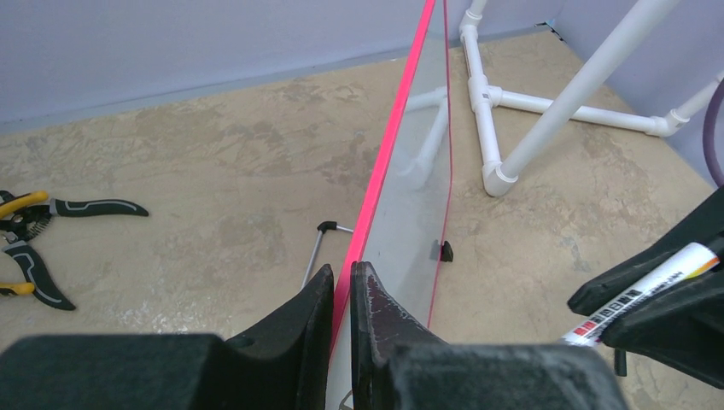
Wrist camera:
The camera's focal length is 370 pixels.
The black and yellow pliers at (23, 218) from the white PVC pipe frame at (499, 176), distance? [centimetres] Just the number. 57.0
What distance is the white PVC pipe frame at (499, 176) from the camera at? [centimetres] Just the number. 49.9
